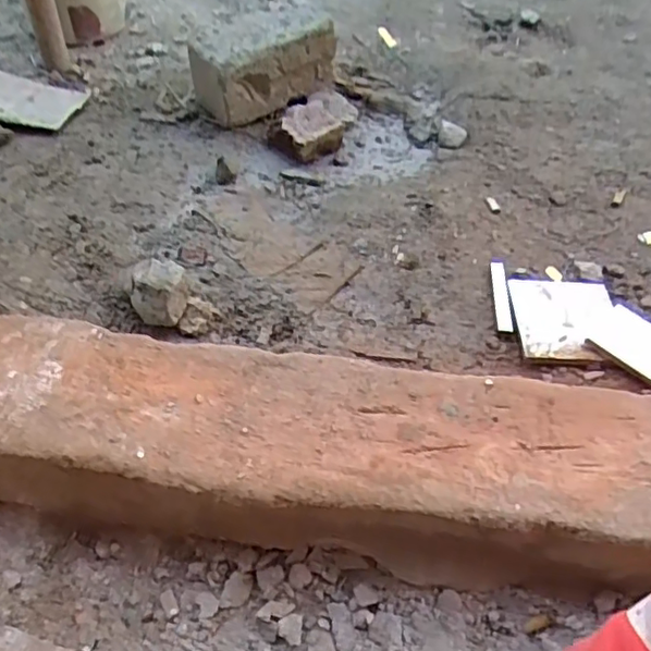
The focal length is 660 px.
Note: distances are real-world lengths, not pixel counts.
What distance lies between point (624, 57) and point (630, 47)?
4.6 cm

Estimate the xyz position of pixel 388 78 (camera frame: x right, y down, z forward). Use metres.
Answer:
(0.104, -0.411, 1.110)

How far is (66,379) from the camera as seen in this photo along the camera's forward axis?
1.735ft

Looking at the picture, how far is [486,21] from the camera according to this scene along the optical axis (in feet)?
4.087

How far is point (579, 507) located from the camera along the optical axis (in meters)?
0.461

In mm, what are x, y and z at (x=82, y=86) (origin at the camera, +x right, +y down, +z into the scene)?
(-394, -387, 1067)

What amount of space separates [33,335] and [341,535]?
31.1 centimetres

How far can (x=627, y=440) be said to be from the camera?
19.60 inches

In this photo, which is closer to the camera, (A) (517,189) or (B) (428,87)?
(A) (517,189)

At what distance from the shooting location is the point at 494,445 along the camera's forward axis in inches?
19.40

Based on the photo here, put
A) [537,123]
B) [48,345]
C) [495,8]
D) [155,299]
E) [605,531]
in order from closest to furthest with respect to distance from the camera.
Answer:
[605,531], [48,345], [155,299], [537,123], [495,8]

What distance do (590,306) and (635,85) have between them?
0.589 meters

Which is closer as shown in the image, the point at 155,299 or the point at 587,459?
the point at 587,459

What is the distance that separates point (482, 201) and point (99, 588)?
0.640 meters

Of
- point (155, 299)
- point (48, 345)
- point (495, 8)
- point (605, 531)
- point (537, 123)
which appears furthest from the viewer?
point (495, 8)

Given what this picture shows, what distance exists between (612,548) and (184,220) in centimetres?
62.2

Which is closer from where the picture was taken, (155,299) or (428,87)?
(155,299)

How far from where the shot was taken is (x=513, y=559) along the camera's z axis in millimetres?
486

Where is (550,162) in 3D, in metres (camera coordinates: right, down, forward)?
(0.321, -0.232, 0.954)

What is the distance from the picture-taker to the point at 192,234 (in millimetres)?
836

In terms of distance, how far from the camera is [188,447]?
0.495 meters

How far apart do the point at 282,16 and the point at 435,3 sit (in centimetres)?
44.0

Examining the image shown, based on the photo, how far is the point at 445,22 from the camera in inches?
48.46
